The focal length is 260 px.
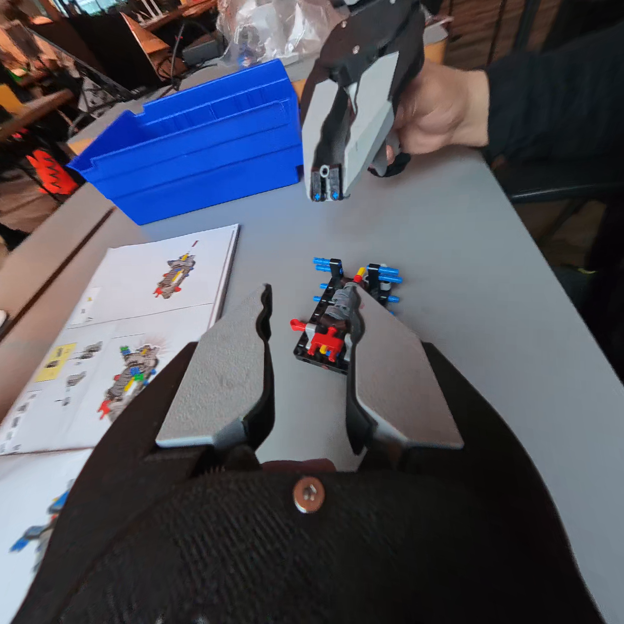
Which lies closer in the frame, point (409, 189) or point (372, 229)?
point (372, 229)

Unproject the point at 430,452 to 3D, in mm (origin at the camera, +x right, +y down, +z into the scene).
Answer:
(28, 33, 61)

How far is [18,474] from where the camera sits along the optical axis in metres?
0.19

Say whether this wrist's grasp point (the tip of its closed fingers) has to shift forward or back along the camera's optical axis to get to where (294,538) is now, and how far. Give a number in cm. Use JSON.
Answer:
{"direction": "back", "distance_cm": 10.8}

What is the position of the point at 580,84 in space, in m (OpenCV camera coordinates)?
(0.241, -0.205, 0.235)

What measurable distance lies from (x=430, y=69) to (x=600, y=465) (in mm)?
301

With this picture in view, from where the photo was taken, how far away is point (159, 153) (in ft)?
1.07

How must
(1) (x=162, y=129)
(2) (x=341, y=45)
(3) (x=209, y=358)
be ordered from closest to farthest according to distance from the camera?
(3) (x=209, y=358) → (2) (x=341, y=45) → (1) (x=162, y=129)

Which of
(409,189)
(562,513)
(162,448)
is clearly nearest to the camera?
(162,448)

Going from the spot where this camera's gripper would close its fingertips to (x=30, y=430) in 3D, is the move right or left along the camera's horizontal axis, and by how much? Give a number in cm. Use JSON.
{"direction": "left", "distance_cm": 24.1}

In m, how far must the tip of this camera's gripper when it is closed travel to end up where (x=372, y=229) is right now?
0.17

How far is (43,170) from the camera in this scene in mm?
1818

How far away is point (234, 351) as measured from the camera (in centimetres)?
8.9

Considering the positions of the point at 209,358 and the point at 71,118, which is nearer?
the point at 209,358

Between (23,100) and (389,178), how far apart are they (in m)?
4.40

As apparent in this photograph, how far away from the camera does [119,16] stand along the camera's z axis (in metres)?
0.70

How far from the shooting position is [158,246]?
13.97 inches

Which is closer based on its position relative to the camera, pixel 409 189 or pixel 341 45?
pixel 341 45

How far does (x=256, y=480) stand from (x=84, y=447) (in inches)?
9.34

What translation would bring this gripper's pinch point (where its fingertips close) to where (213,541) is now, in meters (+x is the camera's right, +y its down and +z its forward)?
(-0.016, 0.054, -0.108)

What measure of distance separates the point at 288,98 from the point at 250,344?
1.717 feet

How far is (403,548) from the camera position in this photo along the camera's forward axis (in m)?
0.04

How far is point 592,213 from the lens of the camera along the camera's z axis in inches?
40.97

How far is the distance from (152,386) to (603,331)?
0.31 meters

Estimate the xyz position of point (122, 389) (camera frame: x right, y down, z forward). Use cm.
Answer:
(-16.6, 6.8, 22.9)

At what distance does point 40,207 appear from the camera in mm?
2361
